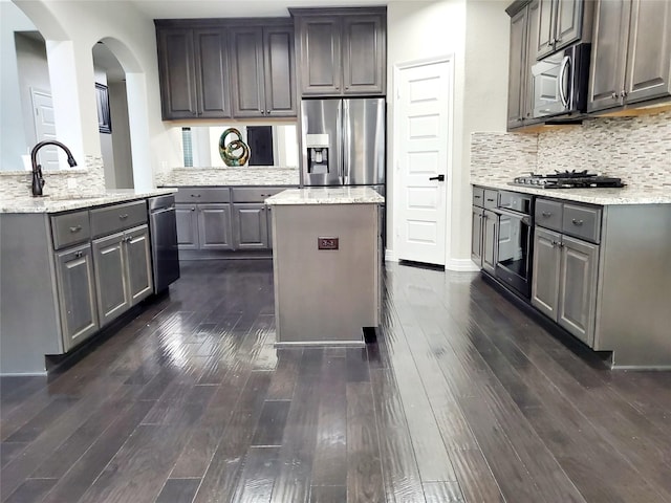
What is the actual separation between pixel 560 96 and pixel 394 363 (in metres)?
2.18

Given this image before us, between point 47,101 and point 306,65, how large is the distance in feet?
9.43

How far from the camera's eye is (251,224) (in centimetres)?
545

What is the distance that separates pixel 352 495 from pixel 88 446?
3.48ft

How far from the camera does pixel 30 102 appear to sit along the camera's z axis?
4961 mm

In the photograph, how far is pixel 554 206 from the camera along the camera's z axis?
286 cm

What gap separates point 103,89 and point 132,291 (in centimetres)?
505

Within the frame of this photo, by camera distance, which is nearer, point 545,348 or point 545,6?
point 545,348

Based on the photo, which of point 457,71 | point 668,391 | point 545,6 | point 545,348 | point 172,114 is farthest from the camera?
point 172,114

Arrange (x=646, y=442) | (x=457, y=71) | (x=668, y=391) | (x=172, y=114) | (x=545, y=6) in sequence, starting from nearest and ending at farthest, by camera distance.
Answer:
(x=646, y=442) < (x=668, y=391) < (x=545, y=6) < (x=457, y=71) < (x=172, y=114)

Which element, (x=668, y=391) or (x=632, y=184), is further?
(x=632, y=184)

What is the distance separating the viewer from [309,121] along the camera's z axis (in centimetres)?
512

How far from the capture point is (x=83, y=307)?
8.80 feet

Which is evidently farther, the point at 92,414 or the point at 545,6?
the point at 545,6

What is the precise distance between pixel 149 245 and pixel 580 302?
2.97 meters

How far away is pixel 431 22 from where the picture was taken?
463 cm

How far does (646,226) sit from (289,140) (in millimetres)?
4272

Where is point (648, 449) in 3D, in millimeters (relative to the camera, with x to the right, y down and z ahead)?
(1169, 738, 1764)

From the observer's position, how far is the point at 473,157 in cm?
460

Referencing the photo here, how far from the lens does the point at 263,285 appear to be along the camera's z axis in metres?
4.34

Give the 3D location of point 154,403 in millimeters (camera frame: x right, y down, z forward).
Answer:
(-834, 703, 2178)

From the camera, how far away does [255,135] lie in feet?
19.7

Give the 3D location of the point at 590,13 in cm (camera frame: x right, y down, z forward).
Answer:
(163, -152, 301)
